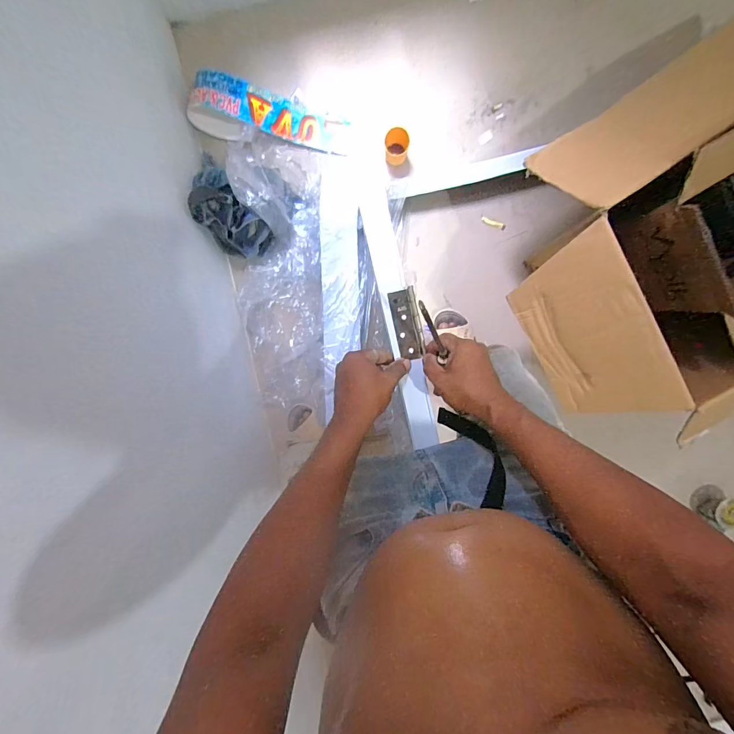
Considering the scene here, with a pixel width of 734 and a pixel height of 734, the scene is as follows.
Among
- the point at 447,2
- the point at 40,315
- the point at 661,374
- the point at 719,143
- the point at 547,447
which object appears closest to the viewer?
the point at 547,447

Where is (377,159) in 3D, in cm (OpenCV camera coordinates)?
(2.7, -54.7, 100.9)

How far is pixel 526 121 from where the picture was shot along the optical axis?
0.99 metres

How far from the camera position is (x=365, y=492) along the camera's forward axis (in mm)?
502

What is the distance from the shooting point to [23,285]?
1.411 ft

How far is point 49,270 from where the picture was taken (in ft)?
1.55

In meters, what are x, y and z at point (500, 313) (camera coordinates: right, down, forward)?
(0.378, -0.151, 1.083)

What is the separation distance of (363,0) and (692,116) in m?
0.82

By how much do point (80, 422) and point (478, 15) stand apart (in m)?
1.23

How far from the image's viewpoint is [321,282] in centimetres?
101.9

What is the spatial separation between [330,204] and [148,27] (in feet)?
1.69

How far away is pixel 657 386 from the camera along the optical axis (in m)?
0.70

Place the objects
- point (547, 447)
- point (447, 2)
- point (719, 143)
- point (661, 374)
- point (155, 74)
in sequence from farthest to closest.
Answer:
point (447, 2) > point (155, 74) > point (661, 374) > point (719, 143) > point (547, 447)

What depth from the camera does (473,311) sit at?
1.09 metres

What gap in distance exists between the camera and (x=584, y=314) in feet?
2.33

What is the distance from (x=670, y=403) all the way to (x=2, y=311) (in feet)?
3.25

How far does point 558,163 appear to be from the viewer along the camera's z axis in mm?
708

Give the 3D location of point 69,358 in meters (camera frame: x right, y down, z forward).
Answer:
(-0.378, -0.011, 0.486)

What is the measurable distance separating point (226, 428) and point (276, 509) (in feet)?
1.90

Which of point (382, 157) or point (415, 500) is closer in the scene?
point (415, 500)

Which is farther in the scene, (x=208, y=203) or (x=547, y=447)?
(x=208, y=203)

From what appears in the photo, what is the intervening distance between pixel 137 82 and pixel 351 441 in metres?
0.84
